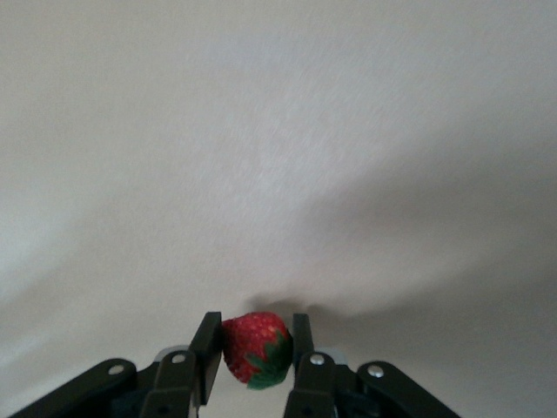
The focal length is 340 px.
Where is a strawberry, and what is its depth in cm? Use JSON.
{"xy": [258, 340], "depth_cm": 14.1}
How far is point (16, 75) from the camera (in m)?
0.202
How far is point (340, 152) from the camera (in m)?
0.152
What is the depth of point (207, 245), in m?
0.176
